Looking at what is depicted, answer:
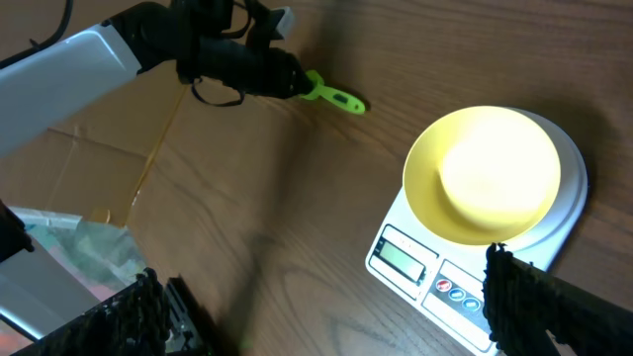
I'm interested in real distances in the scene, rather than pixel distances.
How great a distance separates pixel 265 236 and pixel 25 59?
0.358 m

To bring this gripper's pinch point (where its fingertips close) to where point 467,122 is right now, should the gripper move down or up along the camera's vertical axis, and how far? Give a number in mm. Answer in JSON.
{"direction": "up", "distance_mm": 83}

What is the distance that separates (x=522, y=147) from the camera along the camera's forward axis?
263 millimetres

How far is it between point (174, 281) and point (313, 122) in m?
0.424

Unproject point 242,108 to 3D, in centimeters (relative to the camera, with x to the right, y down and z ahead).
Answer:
(-14.5, -13.9, 65.8)

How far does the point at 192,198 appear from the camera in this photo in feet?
2.274

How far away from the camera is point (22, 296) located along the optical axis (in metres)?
0.297

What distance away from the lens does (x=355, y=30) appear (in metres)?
0.510

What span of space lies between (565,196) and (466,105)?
150mm

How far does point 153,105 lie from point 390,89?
0.655m

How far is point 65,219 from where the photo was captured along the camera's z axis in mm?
806

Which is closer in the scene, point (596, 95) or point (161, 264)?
point (596, 95)

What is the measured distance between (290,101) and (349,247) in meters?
0.285

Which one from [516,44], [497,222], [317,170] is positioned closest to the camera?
[497,222]

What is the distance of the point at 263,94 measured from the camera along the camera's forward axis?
46.8 cm

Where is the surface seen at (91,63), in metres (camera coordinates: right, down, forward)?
(-0.211, -0.107, 0.302)

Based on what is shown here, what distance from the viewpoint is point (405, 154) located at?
399 millimetres

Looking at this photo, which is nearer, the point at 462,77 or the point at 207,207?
the point at 462,77

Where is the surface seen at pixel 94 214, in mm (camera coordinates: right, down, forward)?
(-582, 100, 845)

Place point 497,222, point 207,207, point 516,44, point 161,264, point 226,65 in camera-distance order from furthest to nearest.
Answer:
1. point 161,264
2. point 207,207
3. point 226,65
4. point 516,44
5. point 497,222

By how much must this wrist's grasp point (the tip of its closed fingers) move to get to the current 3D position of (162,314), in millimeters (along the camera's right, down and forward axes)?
(-45, 7, 0)

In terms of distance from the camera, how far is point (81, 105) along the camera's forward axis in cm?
30.6

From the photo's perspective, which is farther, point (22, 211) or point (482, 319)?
point (22, 211)

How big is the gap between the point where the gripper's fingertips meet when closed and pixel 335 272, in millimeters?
338

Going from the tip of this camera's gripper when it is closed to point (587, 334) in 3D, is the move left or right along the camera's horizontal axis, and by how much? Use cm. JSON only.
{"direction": "right", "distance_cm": 5.2}

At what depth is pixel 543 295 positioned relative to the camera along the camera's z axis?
7.0 centimetres

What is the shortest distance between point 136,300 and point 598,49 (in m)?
0.411
